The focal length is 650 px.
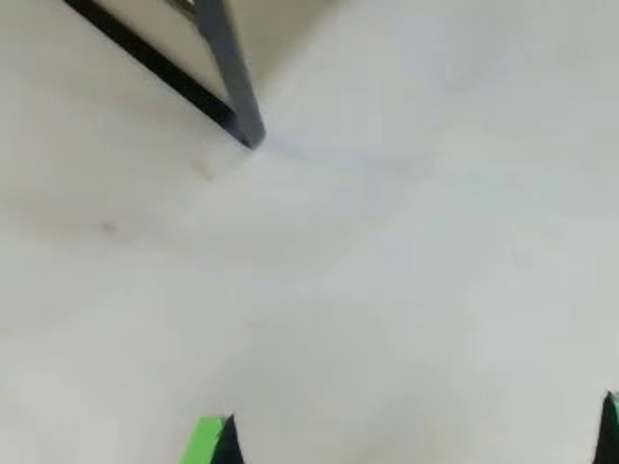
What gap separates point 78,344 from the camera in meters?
0.328

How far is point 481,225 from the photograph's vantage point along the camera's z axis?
33.6 centimetres

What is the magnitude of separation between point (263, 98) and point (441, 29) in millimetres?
107

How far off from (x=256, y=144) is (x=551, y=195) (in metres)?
0.162

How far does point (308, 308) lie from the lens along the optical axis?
0.331 metres

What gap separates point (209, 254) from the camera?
334 millimetres

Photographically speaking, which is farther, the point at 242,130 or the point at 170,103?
the point at 170,103

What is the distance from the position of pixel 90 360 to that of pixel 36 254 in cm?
6.4

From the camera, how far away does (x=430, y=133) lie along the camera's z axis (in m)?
0.341

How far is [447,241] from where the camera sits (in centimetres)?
33.5

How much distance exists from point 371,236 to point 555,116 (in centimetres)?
12.5

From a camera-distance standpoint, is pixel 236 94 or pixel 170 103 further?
pixel 170 103

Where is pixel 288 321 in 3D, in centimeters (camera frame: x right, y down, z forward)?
(-1.1, 4.5, 33.0)

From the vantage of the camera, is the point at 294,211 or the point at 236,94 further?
the point at 294,211

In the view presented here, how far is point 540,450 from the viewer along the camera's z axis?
32.3cm

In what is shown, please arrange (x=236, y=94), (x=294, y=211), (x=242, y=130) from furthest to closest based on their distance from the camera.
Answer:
1. (x=294, y=211)
2. (x=242, y=130)
3. (x=236, y=94)

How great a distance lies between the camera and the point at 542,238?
0.335 m

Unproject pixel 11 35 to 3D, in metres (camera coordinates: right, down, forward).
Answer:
(-0.179, -0.116, 0.349)

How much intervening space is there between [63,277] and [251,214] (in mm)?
107

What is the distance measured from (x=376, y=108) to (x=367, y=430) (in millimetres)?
170

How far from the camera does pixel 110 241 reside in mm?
335

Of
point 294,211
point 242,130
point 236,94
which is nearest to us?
point 236,94

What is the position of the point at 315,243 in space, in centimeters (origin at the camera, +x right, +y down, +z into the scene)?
(0.3, 0.6, 33.5)
